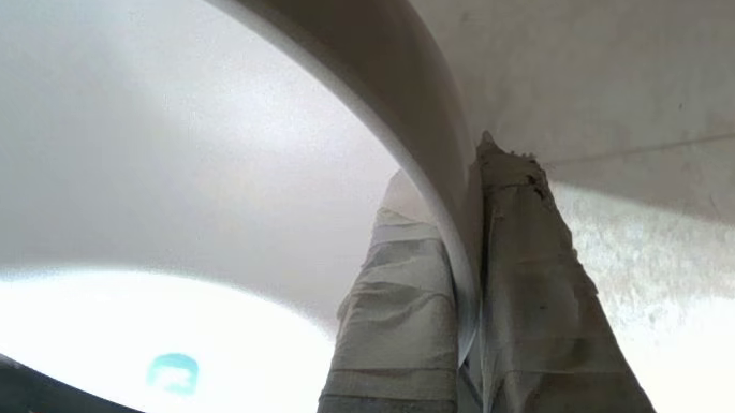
Give me the depth of pixel (566, 29).
approx. 67.6 cm
Please tell me the depth of pixel (572, 143) as seen from the camera.
approx. 70.7 cm
How far off is pixel (566, 29) from pixel (572, 143)?
approx. 11.4 cm
How long would a straight line from pixel (466, 35) to pixel (583, 87) be?
approx. 13.0 cm
How far back from the lens is pixel (628, 67)?
approx. 66.3 cm
i need the depth for pixel (466, 35)
approx. 71.4 cm
